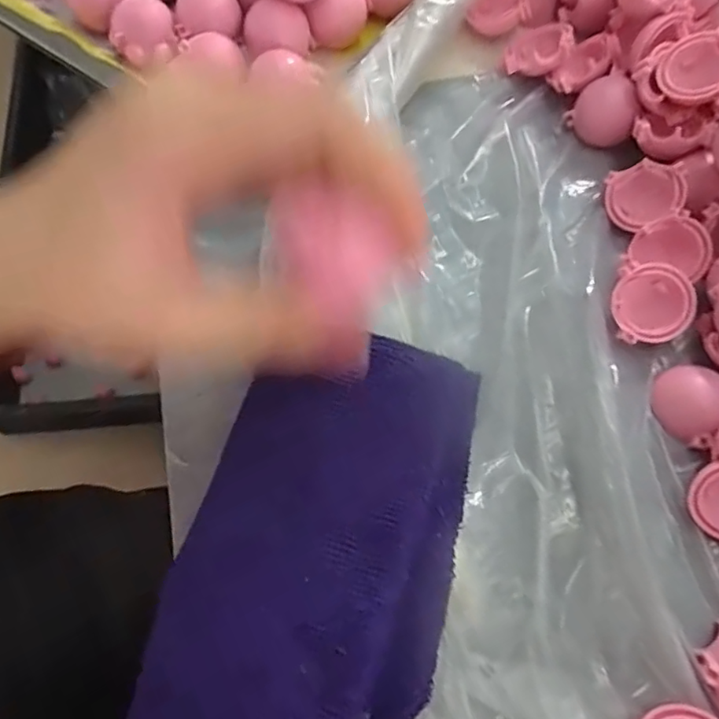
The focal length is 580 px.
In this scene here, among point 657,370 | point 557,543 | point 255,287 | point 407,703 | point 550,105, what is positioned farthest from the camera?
point 550,105

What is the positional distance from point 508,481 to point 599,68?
0.189m

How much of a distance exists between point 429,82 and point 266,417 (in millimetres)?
183

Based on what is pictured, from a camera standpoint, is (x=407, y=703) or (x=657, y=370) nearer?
(x=407, y=703)

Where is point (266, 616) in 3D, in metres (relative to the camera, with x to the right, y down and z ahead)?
(-0.029, 0.081, 0.181)

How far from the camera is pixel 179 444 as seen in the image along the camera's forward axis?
0.215 metres

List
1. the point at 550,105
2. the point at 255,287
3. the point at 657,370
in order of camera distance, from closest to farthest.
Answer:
the point at 255,287 → the point at 657,370 → the point at 550,105

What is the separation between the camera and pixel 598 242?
0.241 metres

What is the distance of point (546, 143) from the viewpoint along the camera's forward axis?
0.268 meters

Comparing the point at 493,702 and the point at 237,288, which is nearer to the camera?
the point at 237,288

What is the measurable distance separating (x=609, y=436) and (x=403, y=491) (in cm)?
7.8

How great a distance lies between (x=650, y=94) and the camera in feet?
0.785

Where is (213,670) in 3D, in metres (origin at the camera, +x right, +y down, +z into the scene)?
(-0.046, 0.098, 0.182)

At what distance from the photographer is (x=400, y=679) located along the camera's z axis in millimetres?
176

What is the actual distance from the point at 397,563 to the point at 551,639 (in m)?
0.058

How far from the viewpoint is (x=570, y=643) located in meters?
0.187

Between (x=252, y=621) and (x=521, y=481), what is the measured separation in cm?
10.1

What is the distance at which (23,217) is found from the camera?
0.159 metres

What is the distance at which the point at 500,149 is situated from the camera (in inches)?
10.28

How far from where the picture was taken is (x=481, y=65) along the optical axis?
28.6 centimetres

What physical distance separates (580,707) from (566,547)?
48 mm

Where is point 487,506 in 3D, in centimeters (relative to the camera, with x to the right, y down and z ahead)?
(4.4, 5.1, 20.0)

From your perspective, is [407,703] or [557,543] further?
[557,543]
